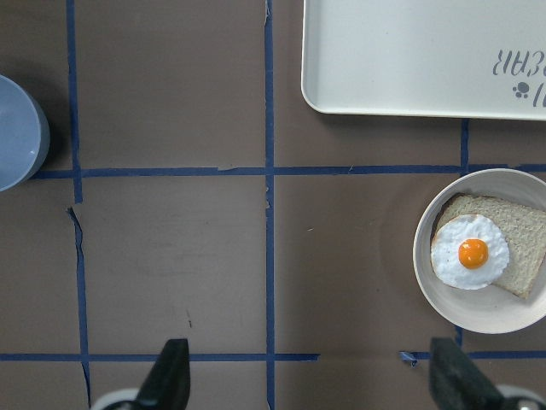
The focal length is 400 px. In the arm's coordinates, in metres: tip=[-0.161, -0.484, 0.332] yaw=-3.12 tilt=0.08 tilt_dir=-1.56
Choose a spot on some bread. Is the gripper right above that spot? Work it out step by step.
Bread: pixel (522, 224)
Where the gripper would land: (287, 243)
Offset right in the image ≈ 0.284 m
Offset up in the image ≈ 0.020 m
Image right, in the arm's axes = (cos(yaw), sin(yaw)) = (cos(-3.12), sin(-3.12)) = (-1.000, -0.022)
Image up, in the arm's axes = (-sin(yaw), cos(yaw)) = (0.022, -1.000)
Move = offset right · image right + offset up · image up = 0.284 · (-1.000, -0.022) + 0.020 · (0.022, -1.000) = (-0.284, -0.026) m
Target = tip + move = (-0.161, -0.484) + (-0.284, -0.026) = (-0.445, -0.510) m
Distance to move = √((-0.284)² + (-0.026)²) = 0.285 m
Lined up (within 0.02 m)? 0.285 ≥ 0.02, so no
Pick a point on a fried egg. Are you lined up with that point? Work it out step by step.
Fried egg: pixel (469, 248)
Where the gripper would land: (287, 243)
Offset right in the image ≈ 0.214 m
Offset up in the image ≈ -0.006 m
Image right, in the arm's axes = (cos(yaw), sin(yaw)) = (cos(-3.12), sin(-3.12)) = (-1.000, -0.022)
Image up, in the arm's axes = (-sin(yaw), cos(yaw)) = (0.022, -1.000)
Move = offset right · image right + offset up · image up = 0.214 · (-1.000, -0.022) + (-0.006) · (0.022, -1.000) = (-0.214, 0.001) m
Target = tip + move = (-0.161, -0.484) + (-0.214, 0.001) = (-0.375, -0.483) m
Distance to move = √((-0.214)² + 0.001²) = 0.214 m
Lined up (within 0.02 m)? 0.214 ≥ 0.02, so no
